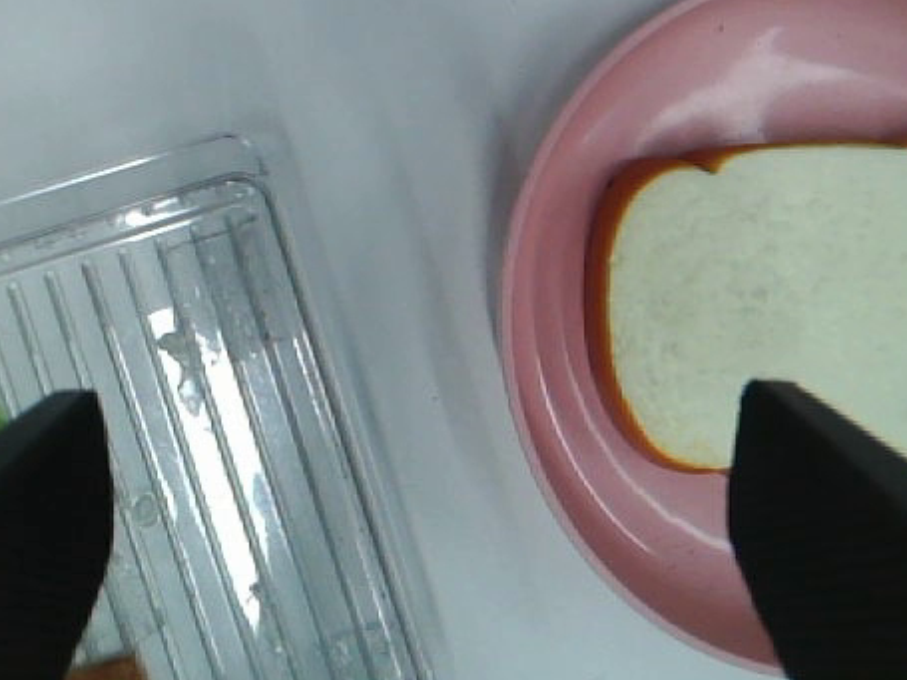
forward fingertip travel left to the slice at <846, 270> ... 168 millimetres
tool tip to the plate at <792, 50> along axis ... 206 millimetres
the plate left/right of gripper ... Right
